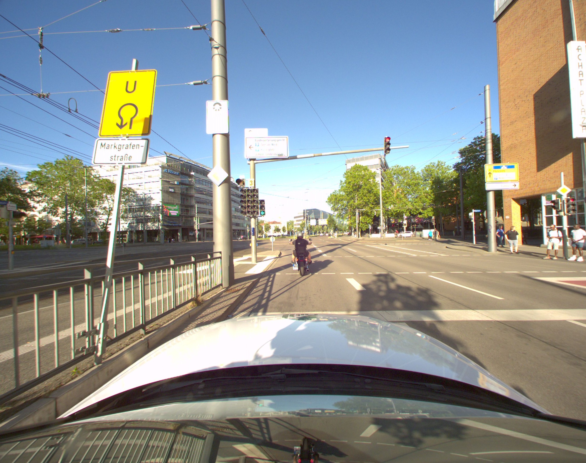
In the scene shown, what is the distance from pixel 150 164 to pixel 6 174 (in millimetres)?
58799

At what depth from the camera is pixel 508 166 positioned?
15.1 metres

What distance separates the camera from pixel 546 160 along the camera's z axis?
1543cm

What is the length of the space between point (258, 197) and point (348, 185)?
50.2m

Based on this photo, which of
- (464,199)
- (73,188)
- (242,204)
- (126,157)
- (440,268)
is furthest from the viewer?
(73,188)

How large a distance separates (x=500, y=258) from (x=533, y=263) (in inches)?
69.6

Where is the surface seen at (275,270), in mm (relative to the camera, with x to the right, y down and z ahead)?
(-886, 1621, 8925)

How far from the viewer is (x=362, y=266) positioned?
9797mm

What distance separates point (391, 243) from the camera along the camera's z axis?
26056 mm

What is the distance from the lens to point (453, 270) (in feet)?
28.1

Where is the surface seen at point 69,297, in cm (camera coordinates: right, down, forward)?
(-568, 165, 547)

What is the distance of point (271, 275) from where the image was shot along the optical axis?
7865mm

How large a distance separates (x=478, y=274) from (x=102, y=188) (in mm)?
67580

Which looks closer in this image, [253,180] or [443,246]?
[253,180]

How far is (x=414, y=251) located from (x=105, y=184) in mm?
67813

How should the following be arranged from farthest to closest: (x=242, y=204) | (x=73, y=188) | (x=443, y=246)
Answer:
(x=73, y=188)
(x=443, y=246)
(x=242, y=204)

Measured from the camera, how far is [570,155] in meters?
14.1

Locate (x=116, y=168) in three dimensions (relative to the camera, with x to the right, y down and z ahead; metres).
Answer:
(-2.27, -0.76, 2.75)

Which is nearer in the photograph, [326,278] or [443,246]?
[326,278]

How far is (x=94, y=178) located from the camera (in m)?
51.4

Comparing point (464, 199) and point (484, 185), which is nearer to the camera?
point (484, 185)

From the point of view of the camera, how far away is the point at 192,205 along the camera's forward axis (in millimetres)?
70225

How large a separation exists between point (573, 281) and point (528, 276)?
0.97 metres
